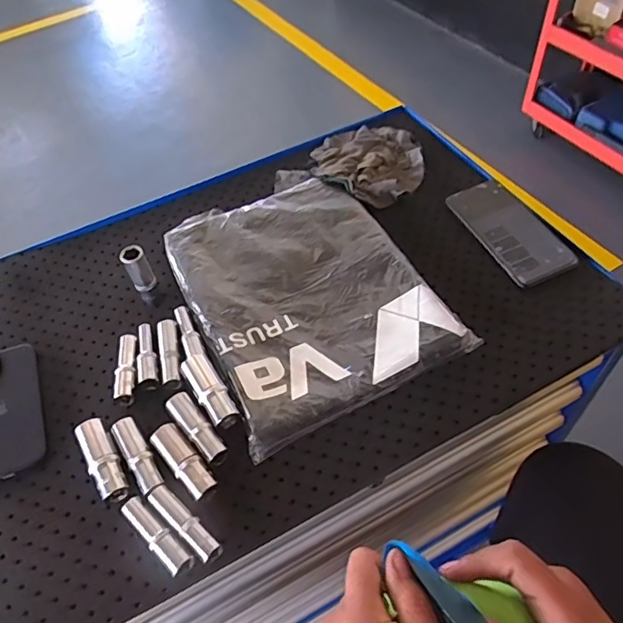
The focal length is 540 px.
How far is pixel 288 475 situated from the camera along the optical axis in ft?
1.607

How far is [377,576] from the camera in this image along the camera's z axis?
0.330 meters

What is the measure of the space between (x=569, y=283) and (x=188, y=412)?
42.5 cm

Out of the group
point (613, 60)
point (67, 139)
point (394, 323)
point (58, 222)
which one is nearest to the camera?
point (394, 323)

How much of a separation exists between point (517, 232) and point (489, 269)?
0.058 metres

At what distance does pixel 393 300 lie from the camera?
57.8 cm

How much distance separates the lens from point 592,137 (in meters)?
2.048

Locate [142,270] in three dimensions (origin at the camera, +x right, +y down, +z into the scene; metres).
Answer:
(-0.183, -0.044, 0.585)

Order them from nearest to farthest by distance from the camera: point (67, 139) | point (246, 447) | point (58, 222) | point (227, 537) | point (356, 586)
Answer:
1. point (356, 586)
2. point (227, 537)
3. point (246, 447)
4. point (58, 222)
5. point (67, 139)

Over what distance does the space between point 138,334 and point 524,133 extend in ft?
7.192

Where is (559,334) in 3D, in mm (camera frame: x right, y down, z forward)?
(254, 24, 552)

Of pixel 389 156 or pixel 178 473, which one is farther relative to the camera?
pixel 389 156

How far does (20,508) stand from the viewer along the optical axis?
0.487 metres

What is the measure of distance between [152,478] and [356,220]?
0.364 m

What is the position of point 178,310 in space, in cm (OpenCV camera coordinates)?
(-14.8, -0.1, 59.9)

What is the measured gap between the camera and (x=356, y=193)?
68.4cm

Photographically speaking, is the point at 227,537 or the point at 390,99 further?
the point at 390,99

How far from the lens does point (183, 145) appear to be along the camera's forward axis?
2.458 metres

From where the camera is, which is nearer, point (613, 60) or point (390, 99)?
point (613, 60)

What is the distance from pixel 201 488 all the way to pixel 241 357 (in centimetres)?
13.6

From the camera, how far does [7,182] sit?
2.451 meters

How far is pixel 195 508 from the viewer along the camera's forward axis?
0.467 metres

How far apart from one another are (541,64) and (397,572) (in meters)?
2.294
